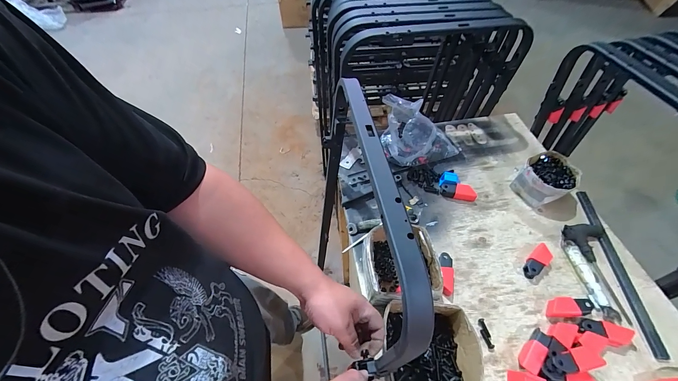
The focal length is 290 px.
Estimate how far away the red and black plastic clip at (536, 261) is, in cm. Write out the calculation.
Edges: (523, 274), (548, 249)
Real size ≈ 7.7 cm
Apparent size = sqrt((548 - 523)^2 + (274 - 249)^2) = 35 px
Depth = focal length * real size / apparent size = 290 * 7.7 / 35 = 63.8 cm
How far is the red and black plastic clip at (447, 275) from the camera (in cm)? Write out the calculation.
Edges: (444, 252), (449, 297)
Real size ≈ 9.6 cm
Apparent size = sqrt((449 - 444)^2 + (297 - 252)^2) = 45 px
Depth = focal length * real size / apparent size = 290 * 9.6 / 45 = 61.9 cm
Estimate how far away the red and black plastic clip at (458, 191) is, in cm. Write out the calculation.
Edges: (440, 189), (477, 195)
Real size ≈ 9.5 cm
Apparent size = sqrt((477 - 440)^2 + (195 - 189)^2) = 37 px
Depth = focal length * real size / apparent size = 290 * 9.5 / 37 = 74.5 cm
